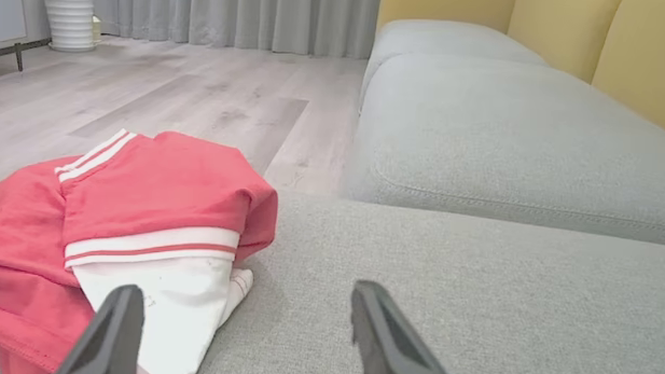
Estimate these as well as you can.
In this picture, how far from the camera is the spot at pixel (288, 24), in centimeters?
About 384.3 centimeters.

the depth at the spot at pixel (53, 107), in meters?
2.042 meters, roughly.

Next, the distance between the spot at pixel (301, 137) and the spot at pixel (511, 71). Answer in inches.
Looks like 32.5 inches.

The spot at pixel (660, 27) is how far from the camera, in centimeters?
The spot at pixel (660, 27) sits about 133.5 centimeters away.

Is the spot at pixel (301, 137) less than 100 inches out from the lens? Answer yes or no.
Yes.

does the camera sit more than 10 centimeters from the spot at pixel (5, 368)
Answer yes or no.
Yes.

